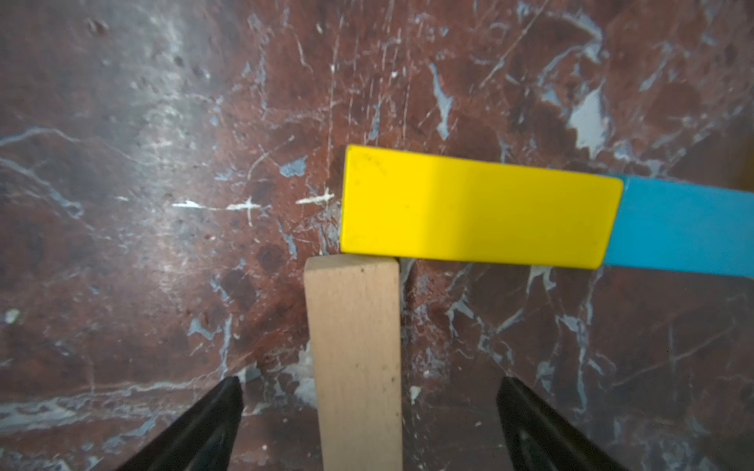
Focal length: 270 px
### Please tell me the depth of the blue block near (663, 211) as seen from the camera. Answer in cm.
approximately 9.2 cm

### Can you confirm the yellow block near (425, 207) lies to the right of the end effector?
yes

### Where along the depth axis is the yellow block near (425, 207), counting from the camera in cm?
approximately 8.1 cm

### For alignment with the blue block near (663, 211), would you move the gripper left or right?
right

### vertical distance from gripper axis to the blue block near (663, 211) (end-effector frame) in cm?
up: 5.4 cm

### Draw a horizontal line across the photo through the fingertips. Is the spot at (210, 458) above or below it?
below

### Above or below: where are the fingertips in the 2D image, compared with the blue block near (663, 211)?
below

